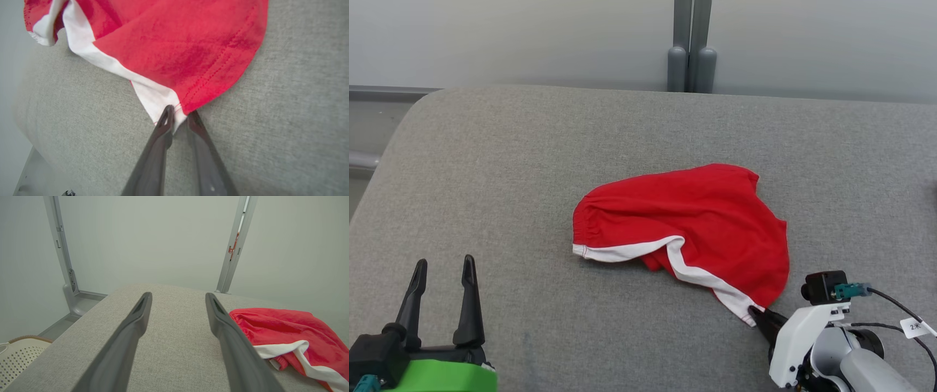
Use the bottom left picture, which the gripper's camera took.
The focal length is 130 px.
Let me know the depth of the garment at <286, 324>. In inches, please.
approximately 9.8in
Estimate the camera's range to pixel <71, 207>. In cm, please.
approximately 73.5cm
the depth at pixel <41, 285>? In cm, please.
approximately 56.3cm
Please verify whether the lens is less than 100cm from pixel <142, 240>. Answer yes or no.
yes
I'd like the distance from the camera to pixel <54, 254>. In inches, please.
approximately 23.5in
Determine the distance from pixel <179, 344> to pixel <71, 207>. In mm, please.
approximately 961mm
